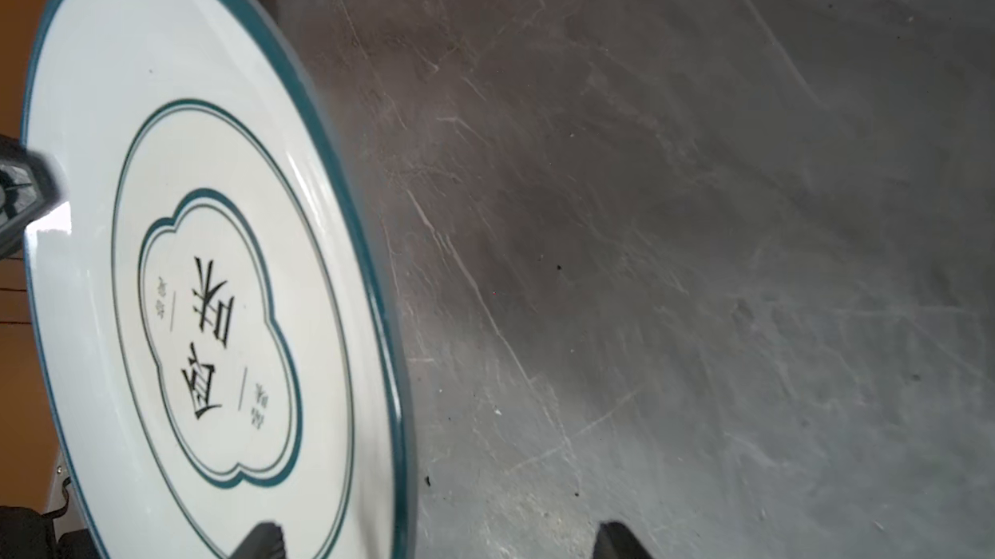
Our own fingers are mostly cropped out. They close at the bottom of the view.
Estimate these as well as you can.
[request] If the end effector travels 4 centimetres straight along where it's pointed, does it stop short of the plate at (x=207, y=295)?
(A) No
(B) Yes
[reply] (B) Yes
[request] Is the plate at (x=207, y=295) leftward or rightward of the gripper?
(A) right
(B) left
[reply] (B) left
